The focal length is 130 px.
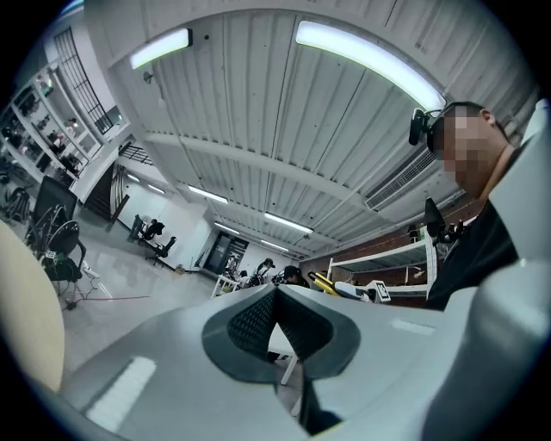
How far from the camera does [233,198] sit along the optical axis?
3.715 metres

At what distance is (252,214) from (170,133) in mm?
3012

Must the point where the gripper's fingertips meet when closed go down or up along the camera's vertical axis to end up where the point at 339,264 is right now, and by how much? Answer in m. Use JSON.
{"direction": "down", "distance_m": 0.813}

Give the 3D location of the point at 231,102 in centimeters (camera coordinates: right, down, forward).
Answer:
(-56.8, -151.3, 131.5)

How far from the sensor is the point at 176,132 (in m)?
1.835

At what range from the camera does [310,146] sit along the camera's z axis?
159.4 cm

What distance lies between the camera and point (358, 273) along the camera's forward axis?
2.377 meters

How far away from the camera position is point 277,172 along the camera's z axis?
6.476ft

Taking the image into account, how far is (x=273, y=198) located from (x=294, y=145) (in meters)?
1.495

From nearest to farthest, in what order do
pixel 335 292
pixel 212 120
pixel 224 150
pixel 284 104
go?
pixel 335 292, pixel 284 104, pixel 212 120, pixel 224 150

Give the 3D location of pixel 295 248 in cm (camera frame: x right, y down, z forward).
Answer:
(88.0, 125.7, 533.6)

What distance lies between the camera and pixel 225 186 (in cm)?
324.6

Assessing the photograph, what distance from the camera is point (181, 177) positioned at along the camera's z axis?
3.585m

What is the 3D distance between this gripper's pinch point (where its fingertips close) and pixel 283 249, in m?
5.341

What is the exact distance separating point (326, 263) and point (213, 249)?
464.9 cm

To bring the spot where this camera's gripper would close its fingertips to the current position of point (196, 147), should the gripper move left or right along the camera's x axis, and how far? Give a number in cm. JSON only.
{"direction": "left", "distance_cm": 143.1}

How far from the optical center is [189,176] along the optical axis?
3317mm

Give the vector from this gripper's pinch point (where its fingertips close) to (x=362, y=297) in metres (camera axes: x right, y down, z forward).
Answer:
(0.207, 0.141, 0.146)

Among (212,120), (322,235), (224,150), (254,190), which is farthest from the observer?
(322,235)

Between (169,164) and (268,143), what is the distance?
3.327m

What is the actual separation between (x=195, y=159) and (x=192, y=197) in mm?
2581

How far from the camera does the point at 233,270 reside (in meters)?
3.605

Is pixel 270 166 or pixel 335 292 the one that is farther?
pixel 270 166

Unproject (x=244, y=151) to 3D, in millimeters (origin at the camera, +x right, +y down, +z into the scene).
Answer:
(-505, -1114, 1972)

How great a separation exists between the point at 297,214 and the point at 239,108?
2.536m

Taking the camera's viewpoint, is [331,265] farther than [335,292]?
Yes

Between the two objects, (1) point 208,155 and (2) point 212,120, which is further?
(1) point 208,155
